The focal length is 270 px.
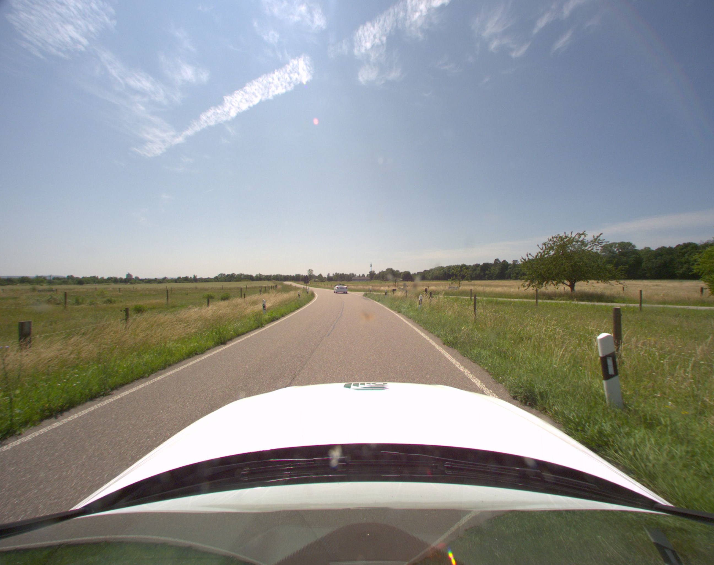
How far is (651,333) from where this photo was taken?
387 inches

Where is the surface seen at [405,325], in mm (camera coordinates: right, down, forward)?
(1646, 1658, 10034)

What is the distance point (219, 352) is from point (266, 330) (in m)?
3.29

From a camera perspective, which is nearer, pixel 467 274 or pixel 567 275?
pixel 567 275

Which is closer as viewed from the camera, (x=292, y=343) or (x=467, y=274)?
(x=292, y=343)

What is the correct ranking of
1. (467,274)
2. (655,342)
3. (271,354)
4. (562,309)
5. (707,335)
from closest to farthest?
(271,354) → (655,342) → (707,335) → (562,309) → (467,274)

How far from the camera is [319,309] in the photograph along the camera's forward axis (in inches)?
698

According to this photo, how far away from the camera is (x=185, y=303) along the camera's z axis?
34766 mm

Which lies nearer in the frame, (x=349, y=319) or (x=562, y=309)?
(x=349, y=319)

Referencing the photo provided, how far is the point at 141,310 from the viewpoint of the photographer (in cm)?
2221

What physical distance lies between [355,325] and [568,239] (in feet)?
90.1

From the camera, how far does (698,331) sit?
33.0ft

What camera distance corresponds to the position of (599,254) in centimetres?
2720

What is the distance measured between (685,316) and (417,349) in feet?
58.0

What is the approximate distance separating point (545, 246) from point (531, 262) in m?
2.66

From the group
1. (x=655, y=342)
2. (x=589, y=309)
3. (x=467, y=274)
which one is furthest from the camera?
(x=467, y=274)

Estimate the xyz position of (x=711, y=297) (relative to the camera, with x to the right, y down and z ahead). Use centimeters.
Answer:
(2744, 130, 2096)

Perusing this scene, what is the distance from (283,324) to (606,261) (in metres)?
30.9

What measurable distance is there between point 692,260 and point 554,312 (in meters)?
14.8

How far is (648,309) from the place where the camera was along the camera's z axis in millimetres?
17671

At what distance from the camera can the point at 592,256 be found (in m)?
24.9

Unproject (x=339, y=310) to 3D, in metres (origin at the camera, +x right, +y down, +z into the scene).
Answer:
(-1.43, 1.80, 16.74)

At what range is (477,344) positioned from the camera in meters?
5.74
